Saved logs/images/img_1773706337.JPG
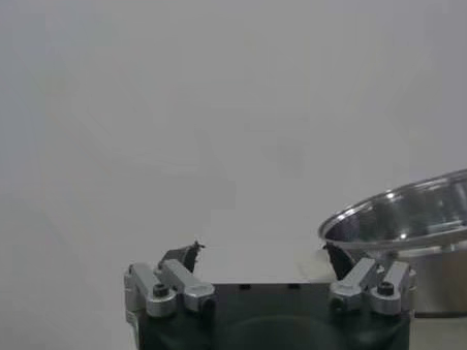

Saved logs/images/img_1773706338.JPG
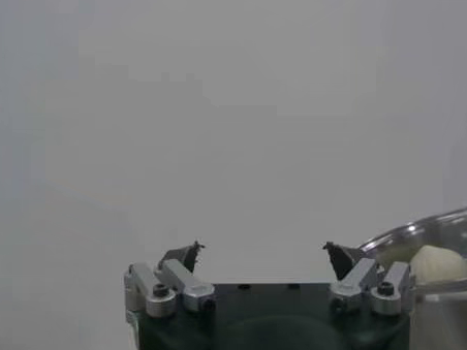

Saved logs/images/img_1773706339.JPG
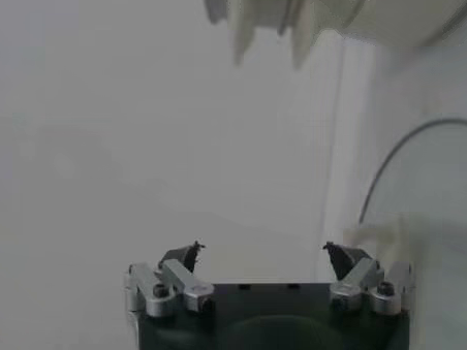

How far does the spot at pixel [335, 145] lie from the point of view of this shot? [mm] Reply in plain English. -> In this image, the depth of the spot at pixel [335, 145] is roughly 598mm.
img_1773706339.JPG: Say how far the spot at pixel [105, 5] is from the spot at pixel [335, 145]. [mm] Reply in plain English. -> The spot at pixel [105, 5] and the spot at pixel [335, 145] are 486mm apart.
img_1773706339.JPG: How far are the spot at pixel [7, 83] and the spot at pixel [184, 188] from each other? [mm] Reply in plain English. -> From the spot at pixel [7, 83] to the spot at pixel [184, 188] it is 356mm.
